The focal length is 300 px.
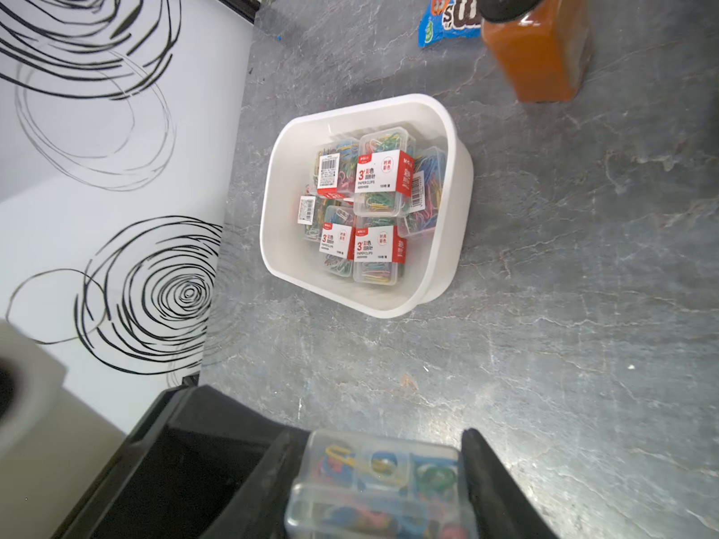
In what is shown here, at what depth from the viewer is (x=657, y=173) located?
174 millimetres

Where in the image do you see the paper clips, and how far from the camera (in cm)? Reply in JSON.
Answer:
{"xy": [376, 205], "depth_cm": 26.6}

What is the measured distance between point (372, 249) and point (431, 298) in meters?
0.076

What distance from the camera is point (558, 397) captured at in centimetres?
20.5

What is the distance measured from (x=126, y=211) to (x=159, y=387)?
0.342 metres

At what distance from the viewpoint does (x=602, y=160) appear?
193mm

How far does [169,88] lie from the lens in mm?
559

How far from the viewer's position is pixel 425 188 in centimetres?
25.8

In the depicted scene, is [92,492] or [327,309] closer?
[92,492]

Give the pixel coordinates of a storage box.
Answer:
(366, 300)

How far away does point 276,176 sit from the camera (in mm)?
370

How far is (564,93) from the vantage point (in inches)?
7.83

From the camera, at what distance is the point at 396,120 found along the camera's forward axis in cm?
25.6

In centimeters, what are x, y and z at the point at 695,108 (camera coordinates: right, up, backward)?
(19.8, 8.8, -16.4)

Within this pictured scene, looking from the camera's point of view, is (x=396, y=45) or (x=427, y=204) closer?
(x=427, y=204)

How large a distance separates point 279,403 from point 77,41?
587 millimetres

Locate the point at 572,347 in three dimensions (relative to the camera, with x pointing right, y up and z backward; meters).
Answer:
(0.149, -0.051, -0.200)

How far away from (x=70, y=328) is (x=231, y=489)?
0.597 metres

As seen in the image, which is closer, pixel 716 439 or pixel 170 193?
pixel 716 439
